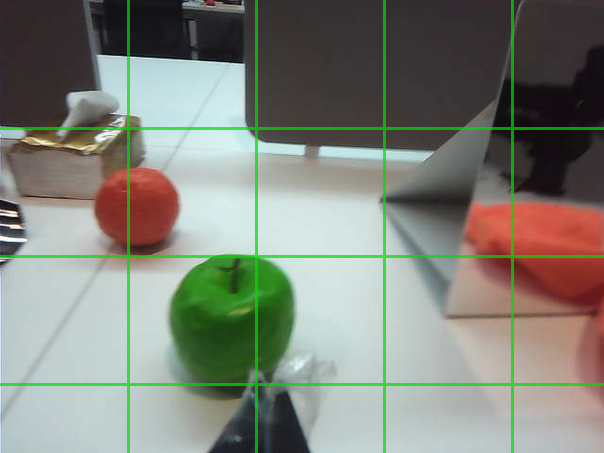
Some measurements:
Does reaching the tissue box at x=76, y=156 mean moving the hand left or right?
Left.

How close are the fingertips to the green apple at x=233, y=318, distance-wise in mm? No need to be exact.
153 mm.

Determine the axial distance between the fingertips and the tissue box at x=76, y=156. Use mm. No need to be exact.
370 mm.

